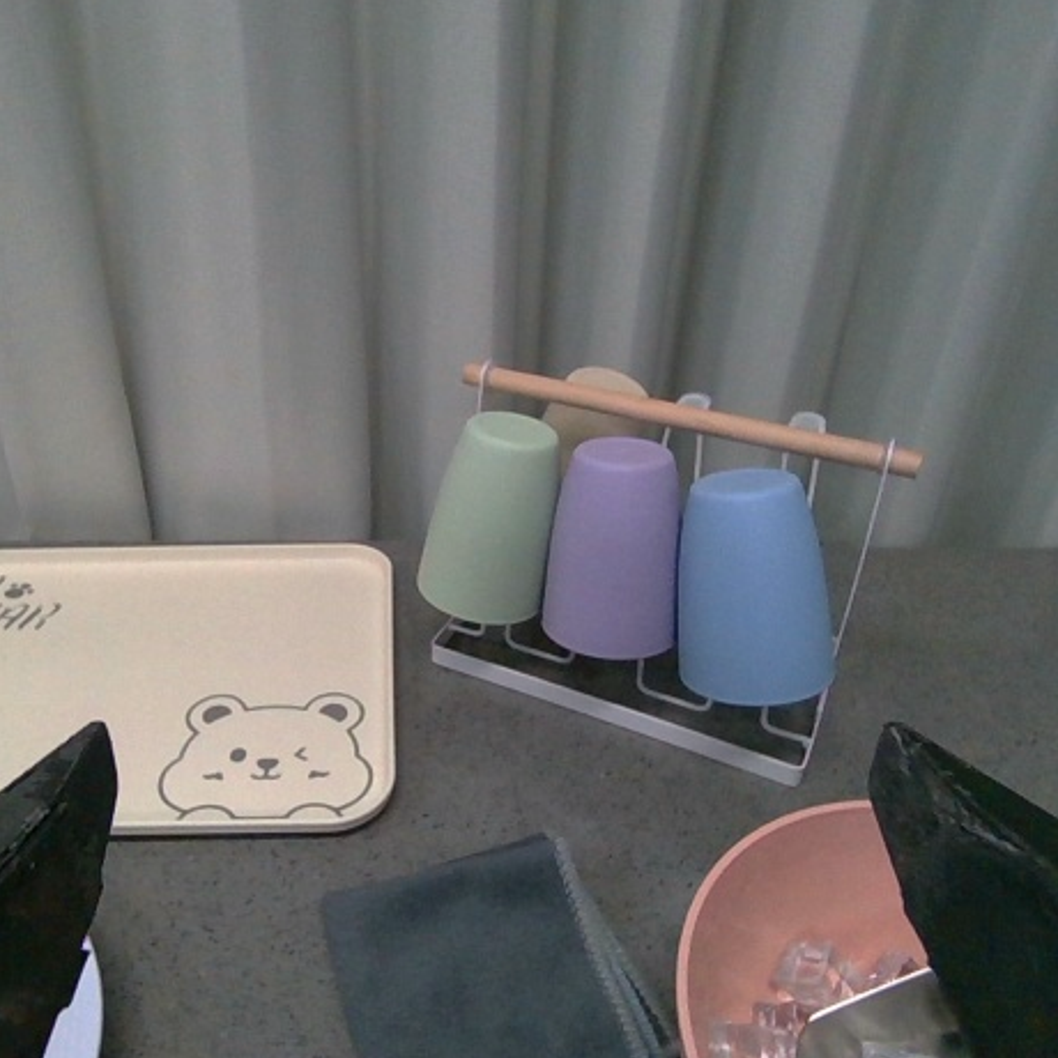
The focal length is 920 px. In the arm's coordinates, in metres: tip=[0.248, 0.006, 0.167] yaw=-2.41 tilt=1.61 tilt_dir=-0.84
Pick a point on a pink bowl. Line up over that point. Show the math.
Pink bowl: pixel (769, 946)
Spot straight below the gripper: below the picture
Offset right in the picture ≈ 0.130 m
Offset up in the picture ≈ 0.168 m
Picture right, in the arm's axes = (cos(yaw), sin(yaw)) = (cos(-2.41), sin(-2.41)) = (-0.744, -0.668)
Picture up, in the arm's axes = (-sin(yaw), cos(yaw)) = (0.668, -0.744)
Move = offset right * picture right + offset up * picture up = 0.130 * (-0.744, -0.668) + 0.168 * (0.668, -0.744) = (0.016, -0.212) m
New position = tip + move = (0.248, 0.006) + (0.016, -0.212) = (0.264, -0.206) m
Length of the move = sqrt(0.016^2 + (-0.212)^2) = 0.213 m
Lined up already (within 0.02 m)? 0.213 >= 0.02, so no
